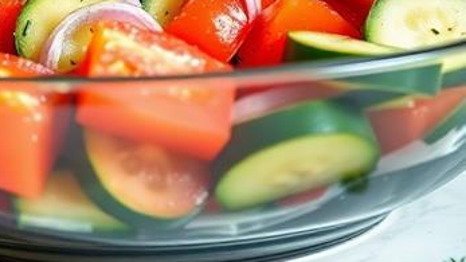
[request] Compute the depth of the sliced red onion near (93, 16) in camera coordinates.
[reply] 0.633 meters.
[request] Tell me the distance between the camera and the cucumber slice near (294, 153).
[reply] 0.590 meters.
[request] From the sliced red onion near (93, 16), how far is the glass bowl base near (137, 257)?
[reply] 0.067 meters.
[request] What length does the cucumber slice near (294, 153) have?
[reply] 0.042 meters.
